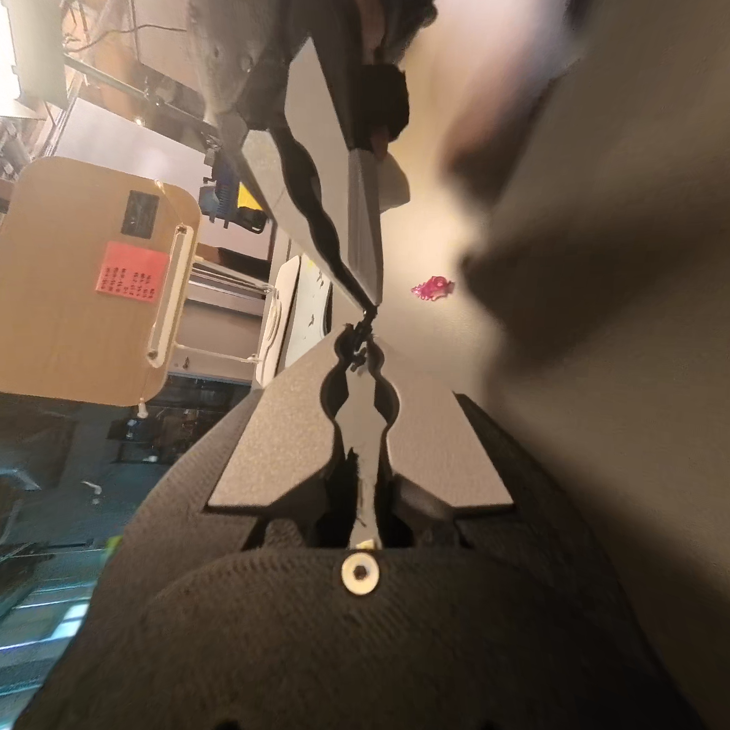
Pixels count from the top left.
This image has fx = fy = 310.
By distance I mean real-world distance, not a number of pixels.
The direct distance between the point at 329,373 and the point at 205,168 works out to 6059 mm.
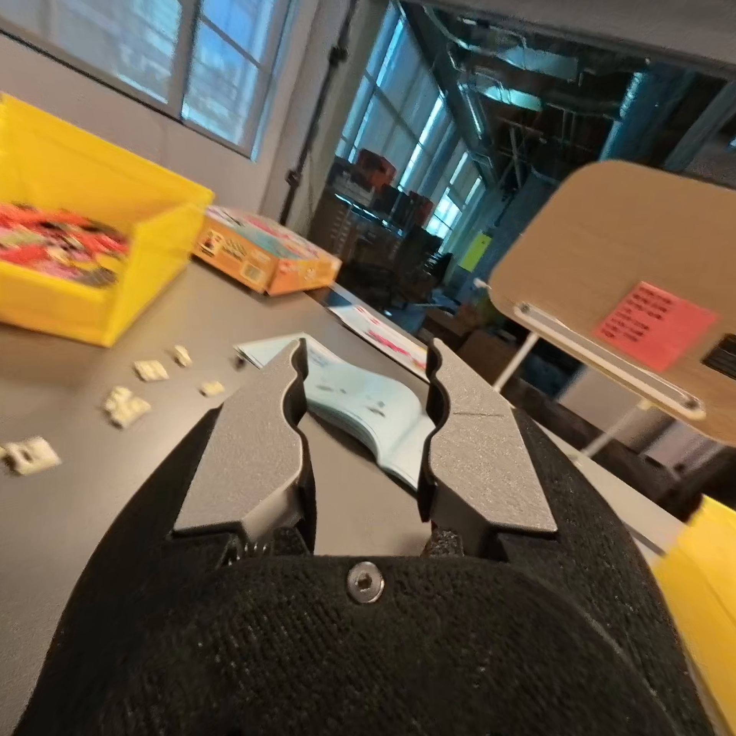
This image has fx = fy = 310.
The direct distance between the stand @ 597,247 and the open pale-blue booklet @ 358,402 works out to 367 mm.
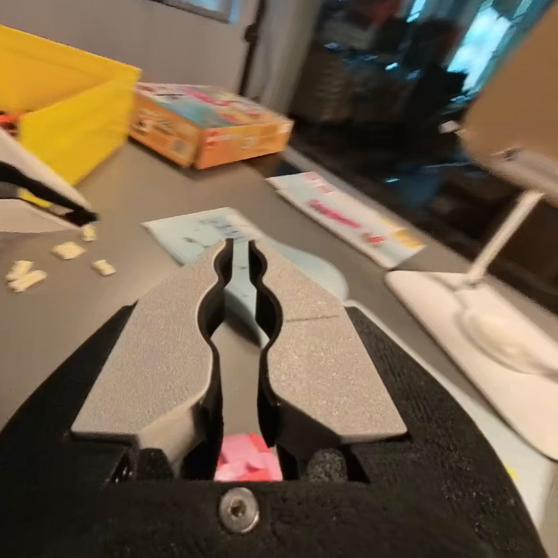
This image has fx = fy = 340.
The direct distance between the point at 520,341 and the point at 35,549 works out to 456 mm.
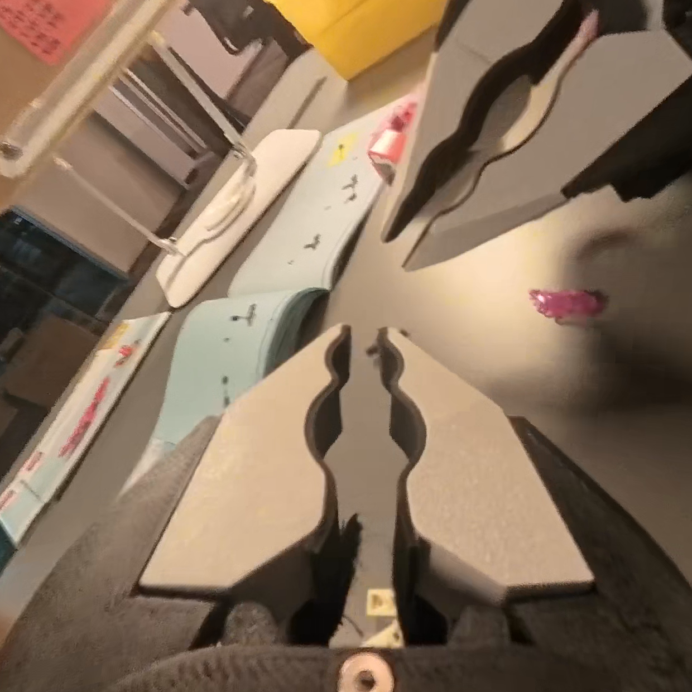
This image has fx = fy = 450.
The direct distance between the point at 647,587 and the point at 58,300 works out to 4499 mm.
